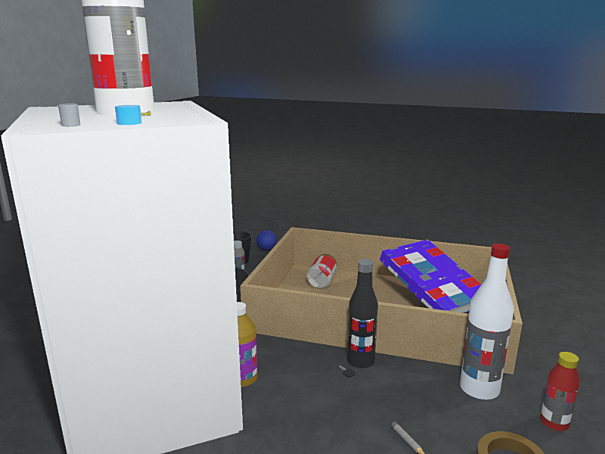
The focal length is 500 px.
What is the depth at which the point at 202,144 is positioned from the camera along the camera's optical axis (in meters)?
0.69

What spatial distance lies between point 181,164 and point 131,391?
365mm

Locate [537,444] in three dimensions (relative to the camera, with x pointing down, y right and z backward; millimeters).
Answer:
(371, 400, -853)

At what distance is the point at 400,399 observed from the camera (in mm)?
961

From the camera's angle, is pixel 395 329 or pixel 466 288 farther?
pixel 466 288

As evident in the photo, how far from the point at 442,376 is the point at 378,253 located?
48.2cm

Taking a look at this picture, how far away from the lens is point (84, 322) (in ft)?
2.33

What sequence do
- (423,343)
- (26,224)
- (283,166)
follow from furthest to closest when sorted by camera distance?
(283,166) > (423,343) > (26,224)

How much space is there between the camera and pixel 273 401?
954 mm

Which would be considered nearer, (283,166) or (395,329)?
(395,329)

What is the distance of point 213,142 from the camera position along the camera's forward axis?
2.284 feet

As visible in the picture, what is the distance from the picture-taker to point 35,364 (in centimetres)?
106.3

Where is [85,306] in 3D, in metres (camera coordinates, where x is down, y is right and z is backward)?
(0.111, -0.305, -0.705)

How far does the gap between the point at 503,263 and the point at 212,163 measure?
1.765 feet

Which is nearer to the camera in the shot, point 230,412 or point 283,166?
point 230,412

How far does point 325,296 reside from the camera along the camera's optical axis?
43.06 inches

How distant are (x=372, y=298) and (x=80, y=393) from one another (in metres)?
0.55

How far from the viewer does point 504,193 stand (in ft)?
7.44

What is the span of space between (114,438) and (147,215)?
372 mm

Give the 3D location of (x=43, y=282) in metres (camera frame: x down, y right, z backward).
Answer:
(0.075, -0.348, -0.673)

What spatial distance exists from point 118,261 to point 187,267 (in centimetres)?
9.7

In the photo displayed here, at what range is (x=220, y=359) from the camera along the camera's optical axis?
2.677 ft

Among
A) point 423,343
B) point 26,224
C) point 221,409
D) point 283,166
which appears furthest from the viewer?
point 283,166
